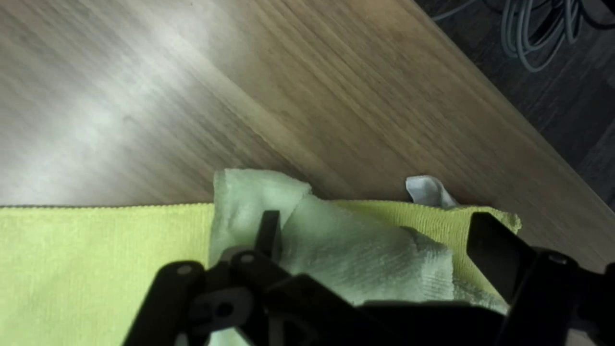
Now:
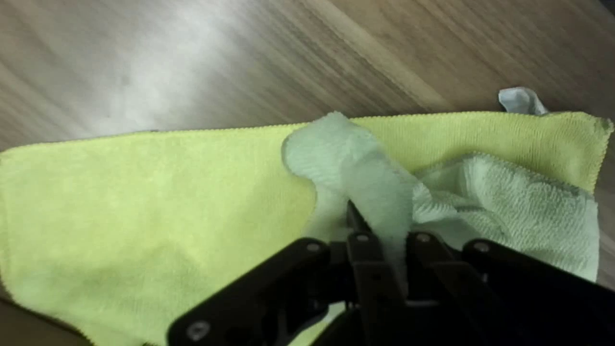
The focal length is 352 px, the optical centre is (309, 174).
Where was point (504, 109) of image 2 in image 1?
[411, 199]
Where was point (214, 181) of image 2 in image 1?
[62, 271]
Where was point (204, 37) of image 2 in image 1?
[68, 101]
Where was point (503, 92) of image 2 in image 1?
[410, 180]
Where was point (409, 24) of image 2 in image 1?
[310, 103]
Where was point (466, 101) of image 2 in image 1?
[371, 187]
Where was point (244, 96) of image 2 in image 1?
[113, 169]
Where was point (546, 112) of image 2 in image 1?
[452, 205]
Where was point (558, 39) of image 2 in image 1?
[465, 129]
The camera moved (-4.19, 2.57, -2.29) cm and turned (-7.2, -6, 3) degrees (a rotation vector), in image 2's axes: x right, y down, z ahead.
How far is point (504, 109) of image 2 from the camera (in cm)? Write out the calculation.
Match in image 1: (411, 199)
Lens distortion: small
With the camera's turn undone = (411, 199) rotated by (7.2, 6, -3) degrees = (452, 148)
Parallax in x = 452 - 504 = -52 px
Pixels from centre = 452 - 309 = 143 px
Depth = (focal length · move right - pixels from centre · move ahead) / parallax = (352 · (-4.19) - 143 · (-2.29)) / (-52) = (-1474.88 - (-327.47)) / (-52) = -1147.41 / (-52) = 22.1 cm
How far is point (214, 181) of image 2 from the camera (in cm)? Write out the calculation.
Match in image 1: (62, 271)
Lens distortion: small
With the camera's turn undone = (62, 271) rotated by (7.2, 6, -3) degrees = (123, 231)
Parallax in x = 123 - 214 = -91 px
Pixels from centre = 123 - 309 = -186 px
Depth = (focal length · move right - pixels from centre · move ahead) / parallax = (352 · (-4.19) - (-186) · (-2.29)) / (-91) = (-1474.88 - 425.94) / (-91) = -1900.82 / (-91) = 20.9 cm
